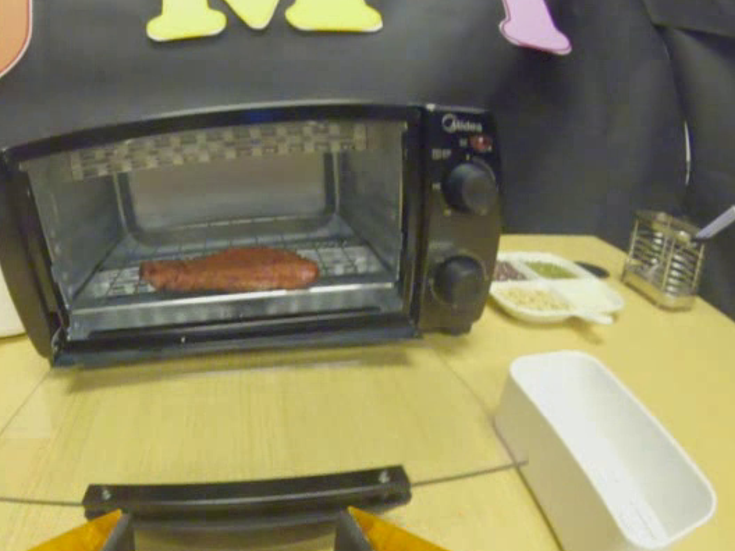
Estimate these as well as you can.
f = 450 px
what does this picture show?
a gripper's view of an open toaster oven with a reddish-brown food item on its rack, on a light wood-look table with a few containers nearby.
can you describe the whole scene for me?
a black toaster oven sits on a light wood-look table with its glass door folded down and a long reddish-brown piece of food on the rack inside. to the right there's an empty white rectangular container, a white divided dish holding what look like beans or grains, and a metal utensil holder. a dark backdrop with colorful cut-out letters hangs behind, and the orange tips of a gripper poke in at the bottom.
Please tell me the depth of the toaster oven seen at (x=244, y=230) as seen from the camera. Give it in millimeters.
467 millimetres.
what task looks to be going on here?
using the toaster oven, maybe opening or closing its door
